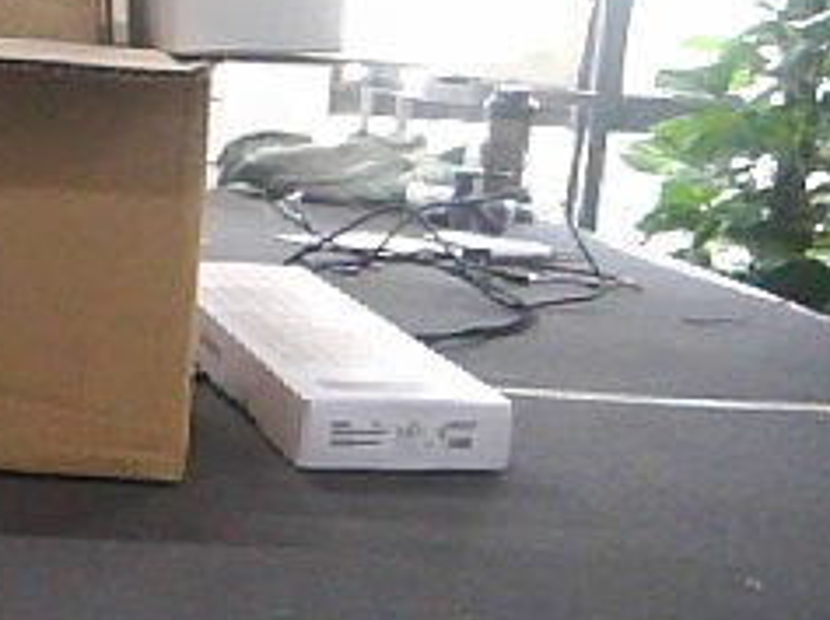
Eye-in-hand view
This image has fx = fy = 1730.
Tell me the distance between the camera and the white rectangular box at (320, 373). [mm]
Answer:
~1129 millimeters
